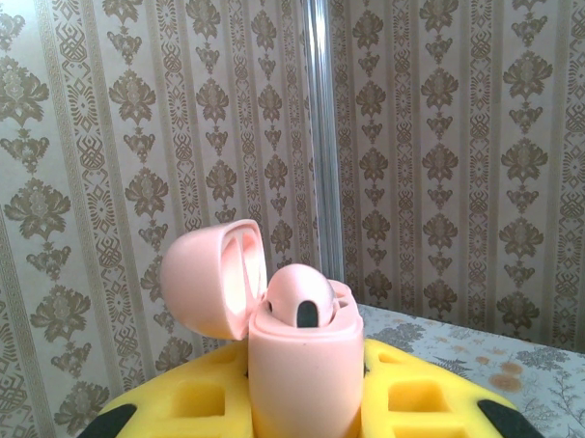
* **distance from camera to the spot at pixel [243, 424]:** 0.056 metres
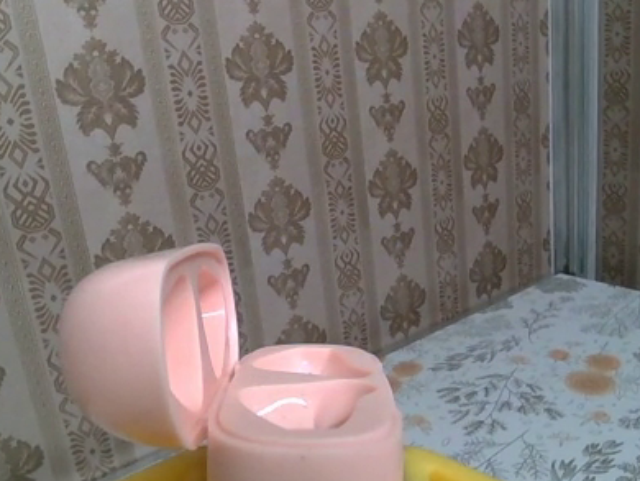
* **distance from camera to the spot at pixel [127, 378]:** 0.066 metres
